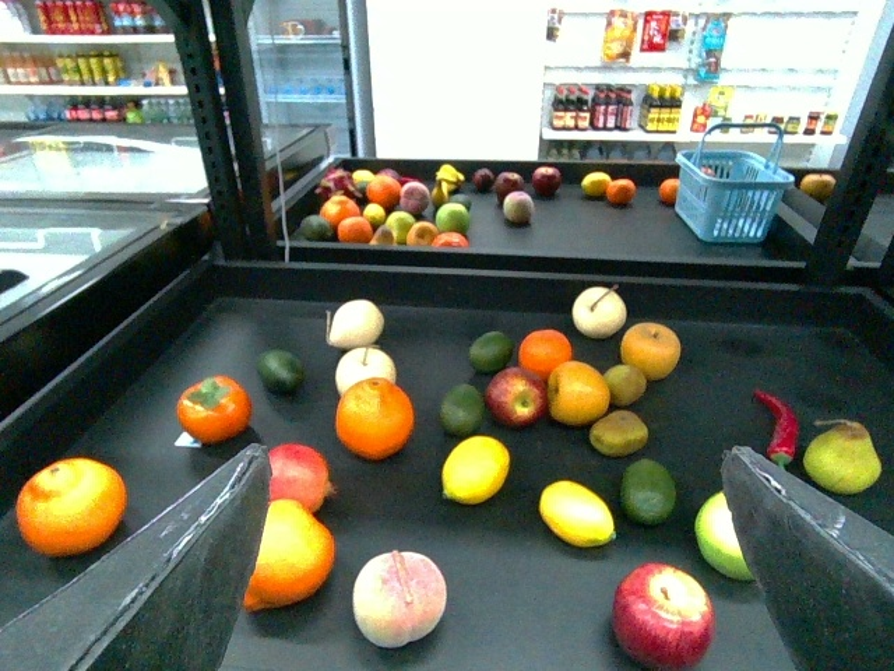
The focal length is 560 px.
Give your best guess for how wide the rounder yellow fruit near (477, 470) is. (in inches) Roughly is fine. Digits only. 3
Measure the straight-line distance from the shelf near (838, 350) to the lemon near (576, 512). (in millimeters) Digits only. 618
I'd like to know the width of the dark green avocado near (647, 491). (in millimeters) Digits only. 59
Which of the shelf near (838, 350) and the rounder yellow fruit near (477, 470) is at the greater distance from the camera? shelf
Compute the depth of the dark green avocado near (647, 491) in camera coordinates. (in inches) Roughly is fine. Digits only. 23
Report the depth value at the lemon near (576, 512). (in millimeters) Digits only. 580
